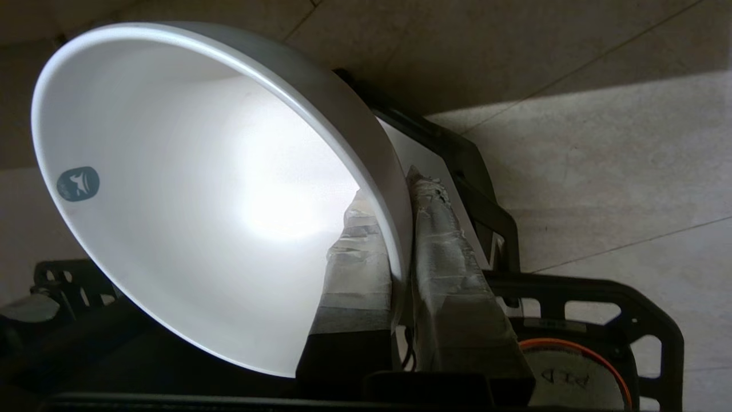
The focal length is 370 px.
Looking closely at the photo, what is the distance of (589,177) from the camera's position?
0.637 m

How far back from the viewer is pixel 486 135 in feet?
2.182

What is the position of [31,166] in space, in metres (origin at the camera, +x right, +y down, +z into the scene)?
(-0.775, -0.098, 0.843)

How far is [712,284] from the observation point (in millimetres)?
653

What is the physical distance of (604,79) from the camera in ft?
1.817

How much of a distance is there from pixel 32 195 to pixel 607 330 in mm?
1136

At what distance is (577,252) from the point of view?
71.7 centimetres

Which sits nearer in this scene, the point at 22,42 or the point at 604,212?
the point at 604,212

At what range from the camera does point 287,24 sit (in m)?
0.675

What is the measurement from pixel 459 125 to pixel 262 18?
0.417 metres

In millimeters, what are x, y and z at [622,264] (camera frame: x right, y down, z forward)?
(487, 107, 695)

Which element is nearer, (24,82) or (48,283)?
(48,283)

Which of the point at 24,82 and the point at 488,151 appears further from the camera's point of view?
the point at 24,82

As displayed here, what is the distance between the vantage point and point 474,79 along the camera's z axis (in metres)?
0.622

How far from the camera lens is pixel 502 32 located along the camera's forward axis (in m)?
0.567

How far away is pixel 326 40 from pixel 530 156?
0.425 metres

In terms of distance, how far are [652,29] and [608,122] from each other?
0.449 ft
